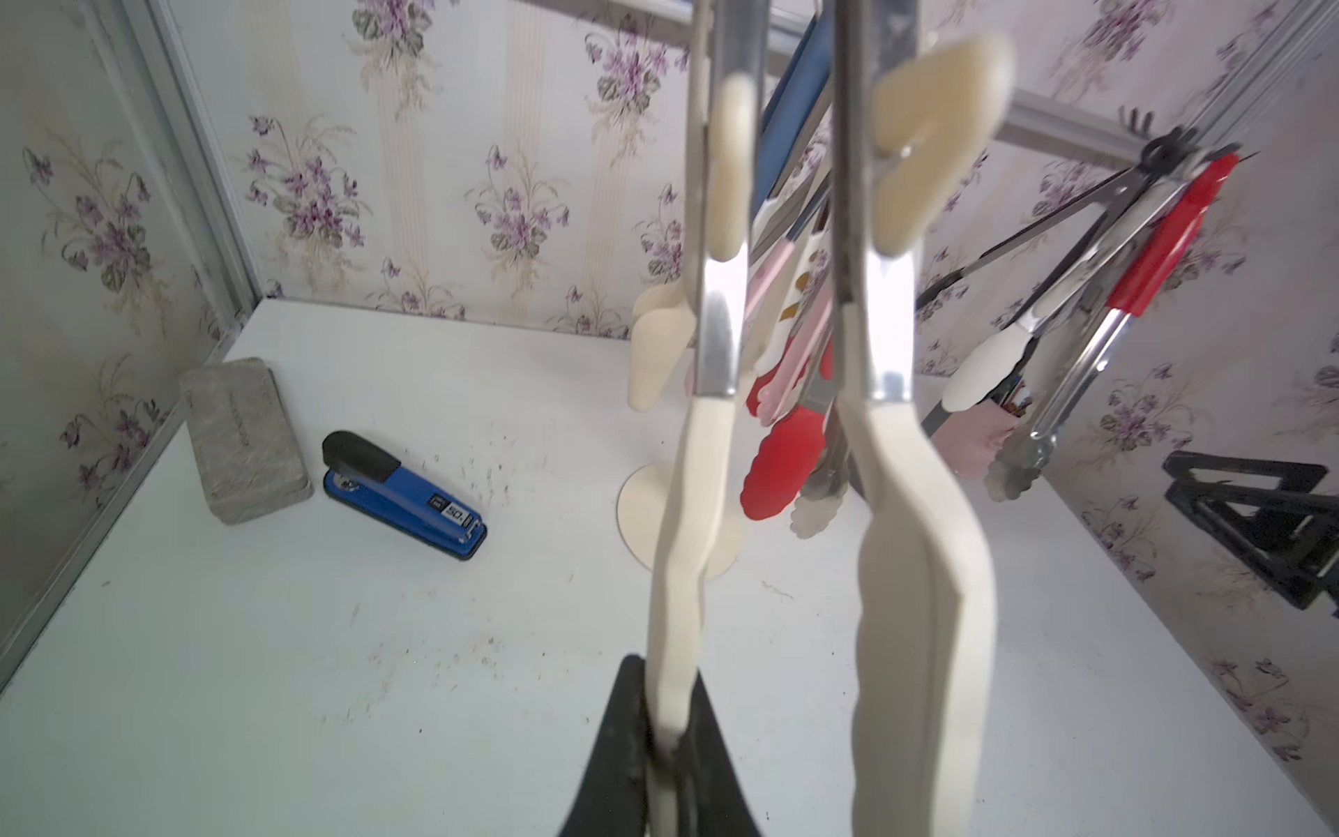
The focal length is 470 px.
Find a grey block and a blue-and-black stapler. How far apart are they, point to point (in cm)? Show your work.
Grey block: at (243, 438), depth: about 40.7 cm
Blue-and-black stapler: at (405, 496), depth: about 39.8 cm
Gap in the image plane: about 15.3 cm
Depth gap = 40.7 - 39.8 = 0.9 cm
Distance = sqrt(gap in the image plane^2 + depth gap^2) = sqrt(15.3^2 + 0.9^2) = 15.3 cm
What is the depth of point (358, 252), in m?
0.56
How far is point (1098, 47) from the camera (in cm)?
56.7
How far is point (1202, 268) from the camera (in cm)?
65.2
